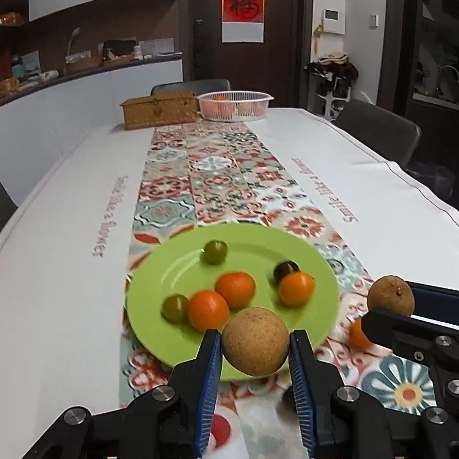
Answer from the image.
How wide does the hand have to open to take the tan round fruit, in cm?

2.6 cm

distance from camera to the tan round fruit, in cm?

11.0 cm

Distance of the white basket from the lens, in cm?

88.9 cm

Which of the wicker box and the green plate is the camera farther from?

the wicker box

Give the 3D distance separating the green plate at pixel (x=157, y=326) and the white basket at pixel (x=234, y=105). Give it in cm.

85.0 cm

